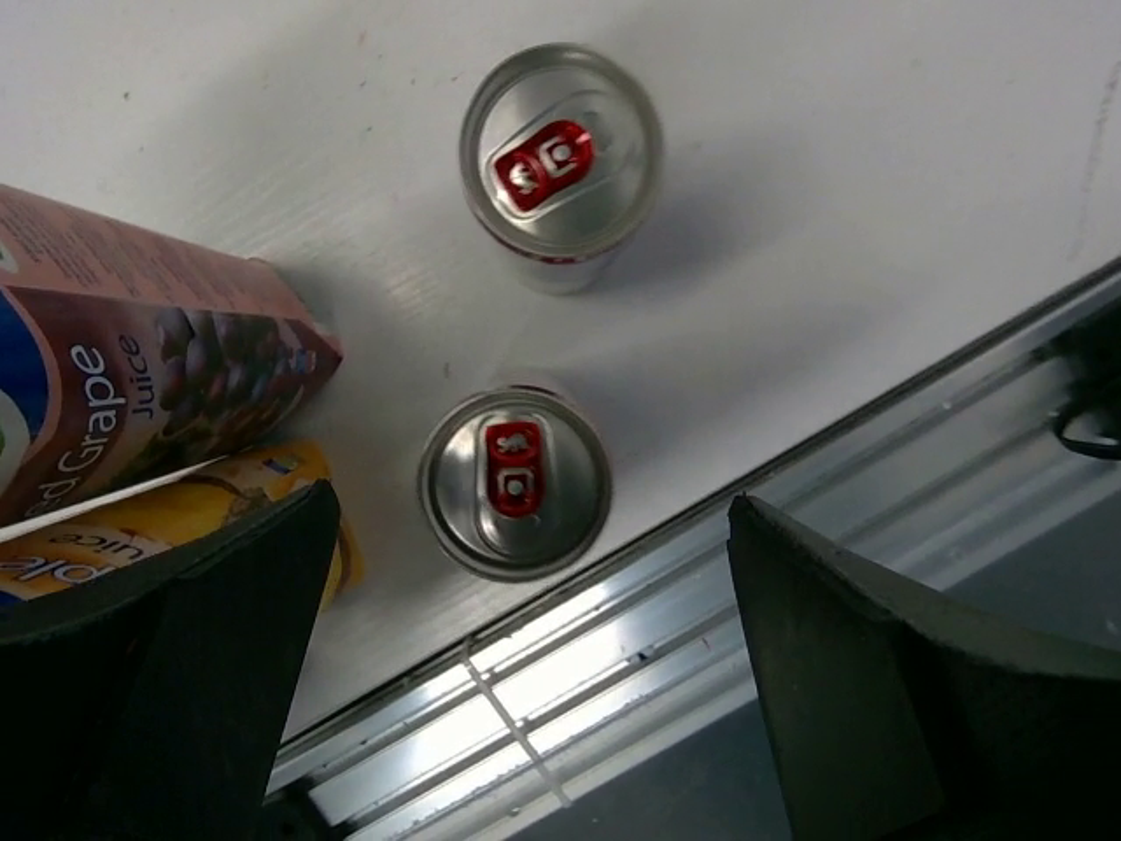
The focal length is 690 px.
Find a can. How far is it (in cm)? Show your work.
Pixel: (563, 153)
Opposite edges: (497, 69), (624, 238)
Size in pixels = sqrt((624 - 497)^2 + (238 - 69)^2) = 211 px
Physical size ≈ 5.2 cm
Distance from the camera = focal length * physical size / size in pixels = 690 * 5.2 / 211 = 17.0 cm
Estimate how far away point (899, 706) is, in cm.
7.4
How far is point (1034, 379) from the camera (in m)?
0.309
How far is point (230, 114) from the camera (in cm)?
29.4
